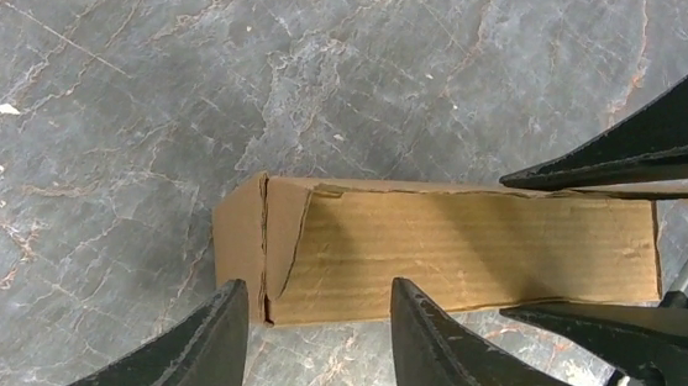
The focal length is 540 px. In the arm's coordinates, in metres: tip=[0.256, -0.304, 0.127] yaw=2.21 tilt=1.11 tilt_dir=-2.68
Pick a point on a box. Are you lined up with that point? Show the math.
Box: pixel (318, 238)
Going straight down, the gripper lands at: (295, 296)
Gap right in the image ~ 0.007 m
Gap up in the image ~ 0.019 m
Image right, in the arm's axes = (cos(yaw), sin(yaw)) = (cos(2.21), sin(2.21)) = (-0.597, 0.803)
Image up, in the arm's axes = (-sin(yaw), cos(yaw)) = (-0.803, -0.597)
Move = gap right * image right + gap up * image up = 0.007 * (-0.597, 0.803) + 0.019 * (-0.803, -0.597) = (-0.019, -0.006) m
Goal = tip + move = (0.256, -0.304) + (-0.019, -0.006) = (0.237, -0.310) m
Distance to move = sqrt((-0.019)**2 + (-0.006)**2) = 0.01992 m
Lined up (within 0.02 m)? 0.01992 < 0.02, so yes
